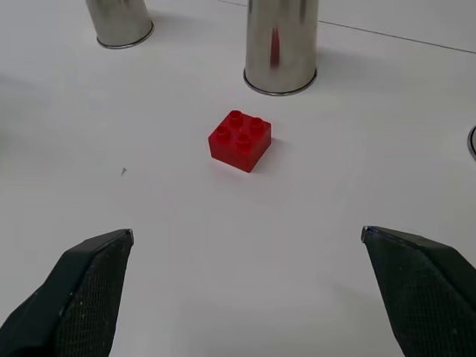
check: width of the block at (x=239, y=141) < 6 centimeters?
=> yes
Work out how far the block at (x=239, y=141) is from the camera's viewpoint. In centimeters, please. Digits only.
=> 21.8
